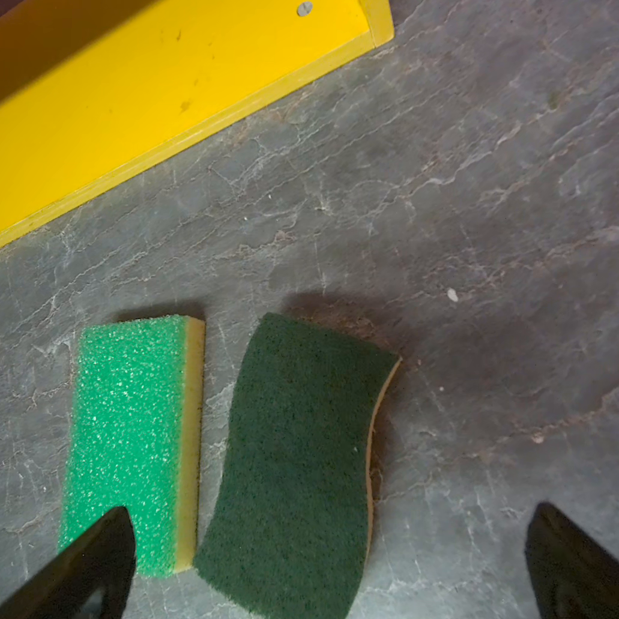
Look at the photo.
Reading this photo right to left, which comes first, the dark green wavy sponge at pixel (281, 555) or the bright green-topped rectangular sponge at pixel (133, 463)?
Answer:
the dark green wavy sponge
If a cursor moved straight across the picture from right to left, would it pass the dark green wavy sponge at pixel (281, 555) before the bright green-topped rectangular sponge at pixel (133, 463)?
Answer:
yes
